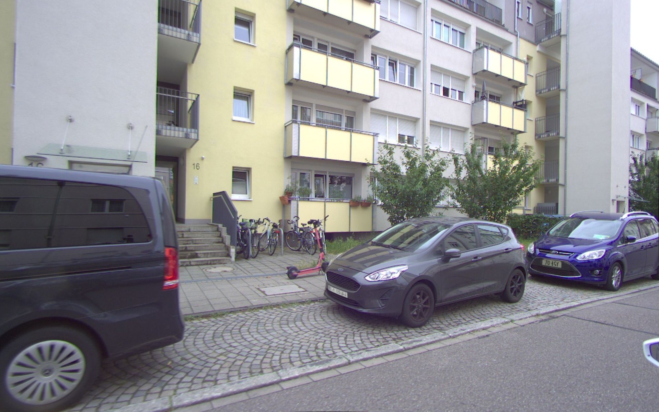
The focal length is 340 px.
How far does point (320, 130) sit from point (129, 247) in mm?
10753

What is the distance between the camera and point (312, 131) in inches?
509

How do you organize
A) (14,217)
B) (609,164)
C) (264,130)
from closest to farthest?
(14,217)
(264,130)
(609,164)

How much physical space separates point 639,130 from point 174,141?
128ft

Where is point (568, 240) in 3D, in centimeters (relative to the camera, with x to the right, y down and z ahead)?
(531, 70, 761)

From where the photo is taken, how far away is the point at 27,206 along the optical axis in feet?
8.49

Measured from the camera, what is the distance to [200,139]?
38.0 feet

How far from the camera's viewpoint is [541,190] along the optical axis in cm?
2454

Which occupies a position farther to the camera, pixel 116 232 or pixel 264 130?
pixel 264 130

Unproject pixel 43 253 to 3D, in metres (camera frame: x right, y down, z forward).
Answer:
(-2.16, 0.32, 2.53)

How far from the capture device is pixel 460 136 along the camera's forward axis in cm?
1876

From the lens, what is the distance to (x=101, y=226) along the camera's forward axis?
2781 mm

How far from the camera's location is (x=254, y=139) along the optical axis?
12.6 metres

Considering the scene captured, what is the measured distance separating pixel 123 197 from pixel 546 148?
1093 inches

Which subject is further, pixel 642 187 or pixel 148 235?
pixel 642 187

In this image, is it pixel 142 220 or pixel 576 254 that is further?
pixel 576 254

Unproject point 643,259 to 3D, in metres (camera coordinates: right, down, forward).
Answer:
(7.60, 1.18, 8.25)

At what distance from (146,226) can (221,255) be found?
228 inches

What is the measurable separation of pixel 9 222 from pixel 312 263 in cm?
551

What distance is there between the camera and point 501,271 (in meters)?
5.86

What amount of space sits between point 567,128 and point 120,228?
78.2 feet

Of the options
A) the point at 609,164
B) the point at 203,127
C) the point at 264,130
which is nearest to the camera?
the point at 203,127

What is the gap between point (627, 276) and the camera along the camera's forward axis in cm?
846
